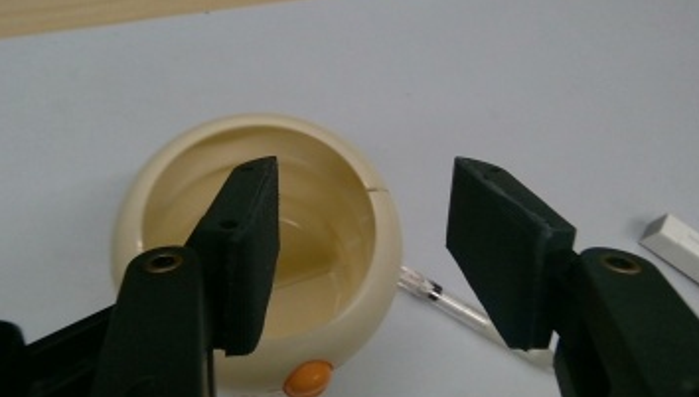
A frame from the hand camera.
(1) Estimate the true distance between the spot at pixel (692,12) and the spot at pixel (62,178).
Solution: approximately 55.3 cm
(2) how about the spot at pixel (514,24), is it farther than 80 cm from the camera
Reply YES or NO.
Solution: NO
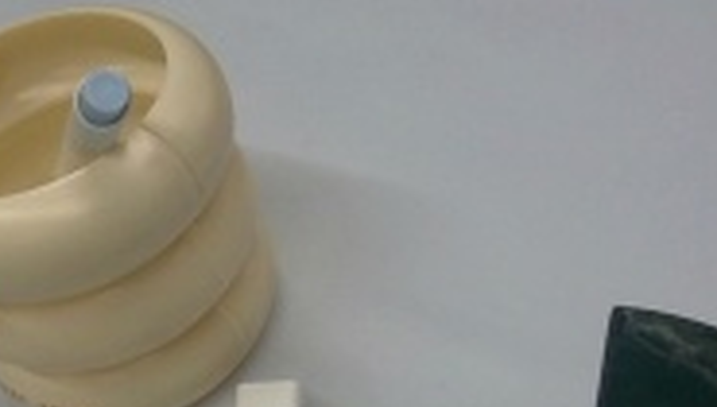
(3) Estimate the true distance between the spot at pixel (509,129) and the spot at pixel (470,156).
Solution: approximately 1.9 cm
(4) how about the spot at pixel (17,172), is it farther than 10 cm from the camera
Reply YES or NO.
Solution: YES
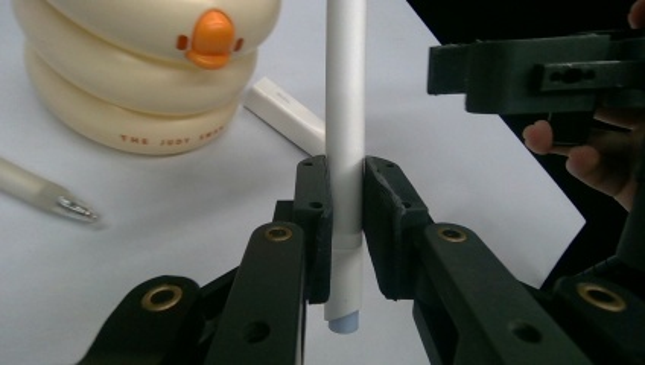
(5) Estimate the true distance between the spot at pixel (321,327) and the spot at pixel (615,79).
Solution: approximately 16.2 cm
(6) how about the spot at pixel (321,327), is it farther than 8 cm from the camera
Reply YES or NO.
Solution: YES
